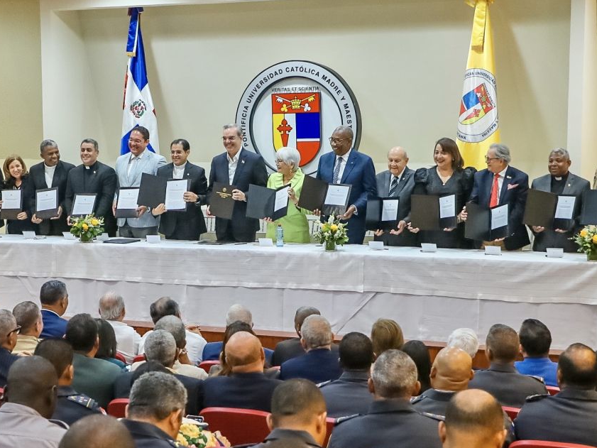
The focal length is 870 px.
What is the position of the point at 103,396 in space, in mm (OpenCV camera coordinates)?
(-876, 774, 3920)

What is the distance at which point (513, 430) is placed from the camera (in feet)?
10.8

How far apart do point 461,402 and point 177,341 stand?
2177 millimetres

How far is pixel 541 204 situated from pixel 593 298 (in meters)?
0.80

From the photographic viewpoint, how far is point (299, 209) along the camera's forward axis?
24.1ft

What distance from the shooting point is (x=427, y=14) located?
8.42 m

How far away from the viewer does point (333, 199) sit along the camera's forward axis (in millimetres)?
6818

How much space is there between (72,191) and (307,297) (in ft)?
8.76

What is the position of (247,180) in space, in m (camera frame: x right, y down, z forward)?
(-0.44, -0.37, 7.44)

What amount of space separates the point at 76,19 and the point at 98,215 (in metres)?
2.99

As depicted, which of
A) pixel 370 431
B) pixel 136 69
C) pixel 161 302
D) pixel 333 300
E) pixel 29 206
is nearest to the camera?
pixel 370 431

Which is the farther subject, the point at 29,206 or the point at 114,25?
the point at 114,25

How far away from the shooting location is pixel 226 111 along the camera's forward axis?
30.9 ft

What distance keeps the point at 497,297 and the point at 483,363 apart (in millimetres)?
596

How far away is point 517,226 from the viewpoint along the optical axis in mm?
6865

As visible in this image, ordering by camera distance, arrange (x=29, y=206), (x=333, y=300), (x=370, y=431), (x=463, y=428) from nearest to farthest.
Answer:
(x=463, y=428)
(x=370, y=431)
(x=333, y=300)
(x=29, y=206)

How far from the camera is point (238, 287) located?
6.69m

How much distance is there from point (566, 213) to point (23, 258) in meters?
4.31

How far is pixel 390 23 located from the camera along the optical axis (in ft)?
28.1

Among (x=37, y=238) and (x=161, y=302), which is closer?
(x=161, y=302)

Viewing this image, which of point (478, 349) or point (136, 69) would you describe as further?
point (136, 69)

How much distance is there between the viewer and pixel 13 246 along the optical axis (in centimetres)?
721

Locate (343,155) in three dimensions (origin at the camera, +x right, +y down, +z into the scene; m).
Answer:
(0.38, -0.58, 7.38)
